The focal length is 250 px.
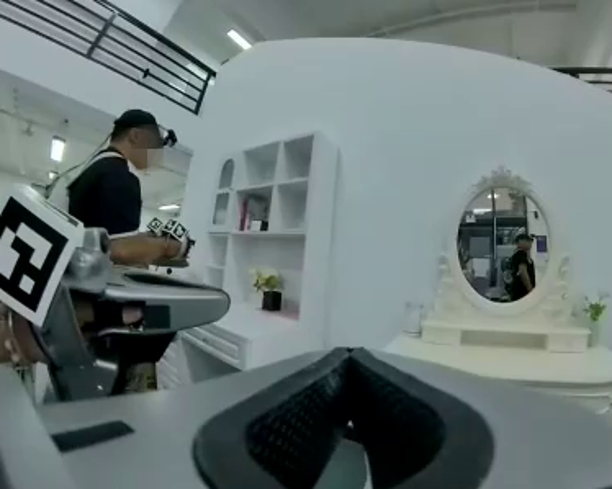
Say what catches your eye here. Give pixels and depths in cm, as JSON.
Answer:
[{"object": "dressing table", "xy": [529, 365], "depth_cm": 59.8}]

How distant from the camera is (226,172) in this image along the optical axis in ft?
6.260

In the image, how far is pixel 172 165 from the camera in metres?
3.117

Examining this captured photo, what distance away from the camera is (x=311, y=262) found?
137.5 centimetres

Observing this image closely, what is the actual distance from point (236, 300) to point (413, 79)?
194.9 centimetres

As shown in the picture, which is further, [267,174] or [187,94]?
[187,94]

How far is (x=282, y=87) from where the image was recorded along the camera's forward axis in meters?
2.066

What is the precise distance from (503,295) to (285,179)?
140.7cm

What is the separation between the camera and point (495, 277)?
954 millimetres

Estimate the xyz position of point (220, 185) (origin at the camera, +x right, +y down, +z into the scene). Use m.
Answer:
(-0.692, -0.459, 1.917)

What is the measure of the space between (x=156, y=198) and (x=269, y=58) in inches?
102.83

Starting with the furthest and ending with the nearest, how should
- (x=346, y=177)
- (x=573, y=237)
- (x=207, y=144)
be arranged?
1. (x=207, y=144)
2. (x=346, y=177)
3. (x=573, y=237)

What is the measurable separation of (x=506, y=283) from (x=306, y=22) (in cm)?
602.8

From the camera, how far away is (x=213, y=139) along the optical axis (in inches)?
102.99

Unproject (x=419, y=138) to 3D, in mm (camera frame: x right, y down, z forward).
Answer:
(651, -625, 1250)

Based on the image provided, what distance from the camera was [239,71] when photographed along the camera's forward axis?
2.659 metres

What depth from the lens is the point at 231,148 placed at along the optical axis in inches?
92.61

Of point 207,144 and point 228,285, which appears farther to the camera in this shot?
point 207,144
